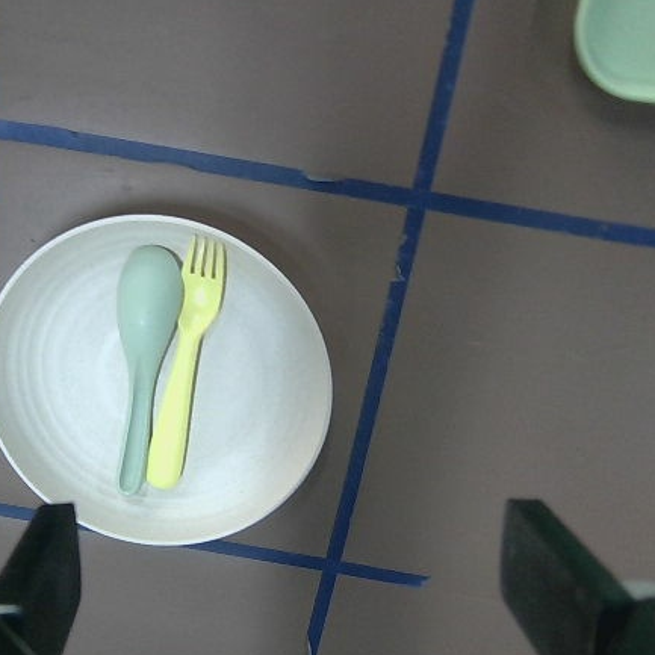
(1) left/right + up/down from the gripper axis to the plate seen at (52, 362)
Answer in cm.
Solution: 12.7 cm left, 2.5 cm down
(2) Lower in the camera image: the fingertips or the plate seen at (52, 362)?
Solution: the fingertips
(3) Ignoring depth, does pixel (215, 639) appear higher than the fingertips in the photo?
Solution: no
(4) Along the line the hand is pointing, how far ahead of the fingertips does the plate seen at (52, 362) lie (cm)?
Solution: about 25.8 cm
